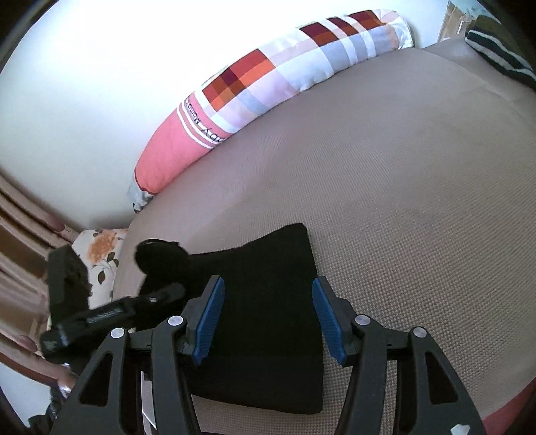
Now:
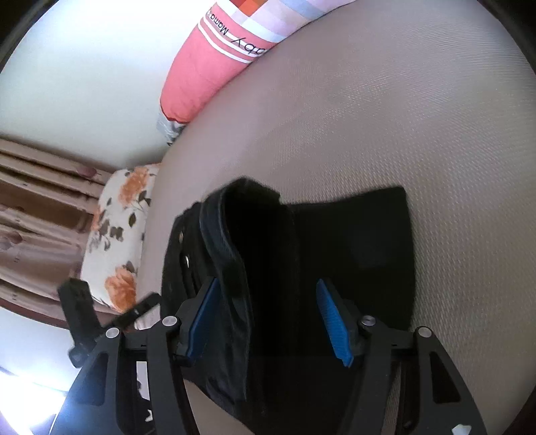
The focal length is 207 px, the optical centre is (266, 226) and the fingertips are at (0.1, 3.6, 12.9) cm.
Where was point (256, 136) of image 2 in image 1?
[219, 207]
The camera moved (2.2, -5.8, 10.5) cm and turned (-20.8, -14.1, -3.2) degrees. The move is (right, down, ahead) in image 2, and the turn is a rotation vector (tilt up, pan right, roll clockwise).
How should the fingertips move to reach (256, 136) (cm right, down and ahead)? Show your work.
Match in image 1: (219, 207)
Lens distortion: small
Without the rotation = (219, 207) rotated by (20.8, 14.1, 3.2) degrees = (273, 125)
Shift in x = 273 - 256 = 17 px
Pixels from centre = 273 - 266 = 7 px
Depth = (focal length × move right - pixels from centre × move ahead) / shift = (207 × 2.2 - 7 × 10.5) / 17 = (455.4 - 73.5) / 17 = 381.9 / 17 = 22.5 cm
Right of the camera ≈ -1.1 cm
Down from the camera ≈ -10.6 cm
From the fingertips = (right, down, depth) - fingertips = (-1.1, -10.6, 22.5) - (0.1, 3.6, 12.9) = (-1.2, -14.2, 9.6) cm
Would the fingertips close on that exact spot? no
